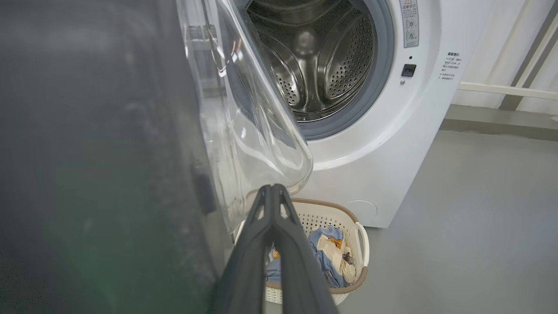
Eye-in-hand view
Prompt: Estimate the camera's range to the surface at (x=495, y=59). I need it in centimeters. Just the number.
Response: 106.8

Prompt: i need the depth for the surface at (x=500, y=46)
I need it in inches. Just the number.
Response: 40.5

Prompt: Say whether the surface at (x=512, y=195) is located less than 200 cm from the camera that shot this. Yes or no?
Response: yes

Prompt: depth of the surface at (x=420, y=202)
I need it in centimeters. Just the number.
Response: 72.3

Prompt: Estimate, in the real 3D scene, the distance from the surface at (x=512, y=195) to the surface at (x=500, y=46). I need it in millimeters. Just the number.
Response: 802

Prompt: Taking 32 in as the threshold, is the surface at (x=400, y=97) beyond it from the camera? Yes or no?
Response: no

